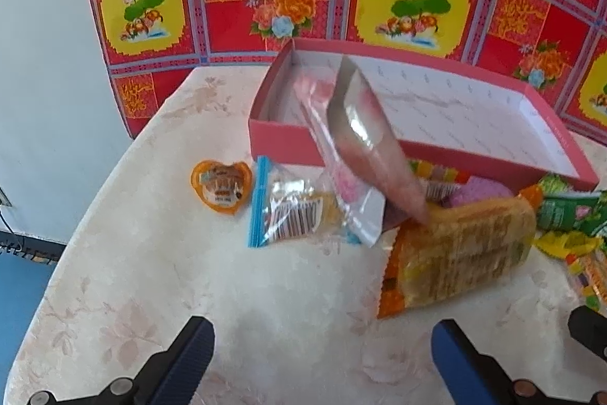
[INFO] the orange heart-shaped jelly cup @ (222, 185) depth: 0.171 m
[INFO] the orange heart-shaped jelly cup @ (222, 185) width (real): 0.036 m
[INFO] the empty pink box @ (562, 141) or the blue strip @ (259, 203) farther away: The empty pink box
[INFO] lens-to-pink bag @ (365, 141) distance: 0.102 m
